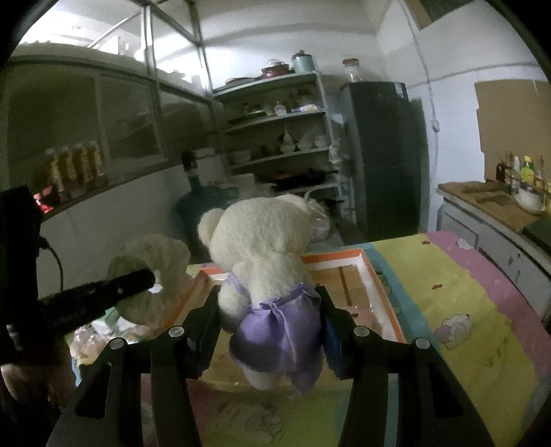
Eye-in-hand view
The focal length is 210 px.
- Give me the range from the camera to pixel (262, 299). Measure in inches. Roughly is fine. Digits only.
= 4
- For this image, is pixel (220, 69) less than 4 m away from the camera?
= yes
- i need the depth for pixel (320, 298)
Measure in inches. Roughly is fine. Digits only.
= 4
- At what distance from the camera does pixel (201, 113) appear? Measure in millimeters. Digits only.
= 1737
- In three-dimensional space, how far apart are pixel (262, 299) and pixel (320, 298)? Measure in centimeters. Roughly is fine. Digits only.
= 3
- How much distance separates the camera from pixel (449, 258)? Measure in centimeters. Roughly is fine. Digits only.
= 28
